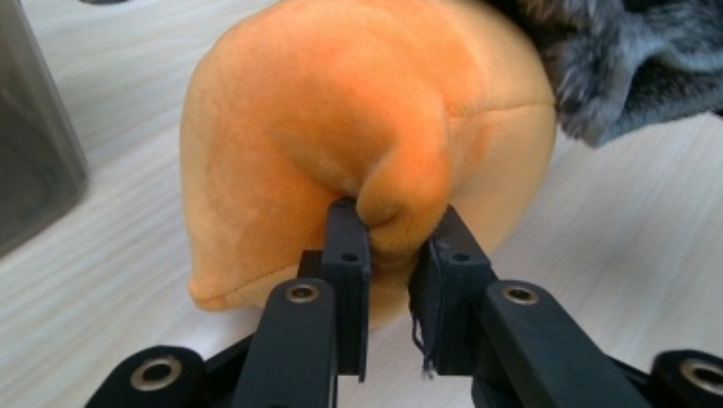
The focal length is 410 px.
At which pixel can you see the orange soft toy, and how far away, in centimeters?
(350, 132), 8.7 centimeters

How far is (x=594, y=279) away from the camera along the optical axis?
0.206 metres

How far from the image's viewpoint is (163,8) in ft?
0.995

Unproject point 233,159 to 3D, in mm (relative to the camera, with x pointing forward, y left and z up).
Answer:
(94, 29, 10)

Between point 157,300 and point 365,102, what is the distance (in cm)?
13.6

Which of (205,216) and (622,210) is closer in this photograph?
(205,216)

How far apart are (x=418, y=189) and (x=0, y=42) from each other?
142 mm

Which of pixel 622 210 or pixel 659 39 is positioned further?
pixel 622 210

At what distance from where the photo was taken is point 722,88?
0.125m

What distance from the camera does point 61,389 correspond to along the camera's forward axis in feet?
0.477

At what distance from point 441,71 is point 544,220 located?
5.96 inches

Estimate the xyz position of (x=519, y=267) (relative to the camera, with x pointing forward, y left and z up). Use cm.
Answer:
(20.5, -7.8, -3.2)

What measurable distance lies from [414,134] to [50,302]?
0.168 m

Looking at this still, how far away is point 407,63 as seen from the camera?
93mm

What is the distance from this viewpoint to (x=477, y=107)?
4.11 inches

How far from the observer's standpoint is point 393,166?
0.083 meters

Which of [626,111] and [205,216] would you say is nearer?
[205,216]

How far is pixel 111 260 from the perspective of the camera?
7.00 inches
